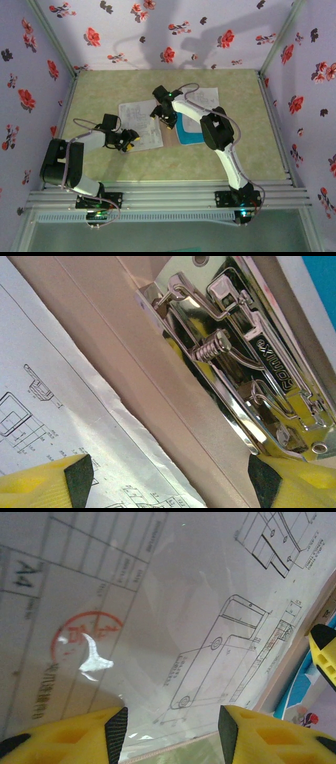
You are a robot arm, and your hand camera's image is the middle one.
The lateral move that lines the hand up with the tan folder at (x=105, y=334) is 3 centimetres left.
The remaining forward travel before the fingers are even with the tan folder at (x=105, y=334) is 2 centimetres.
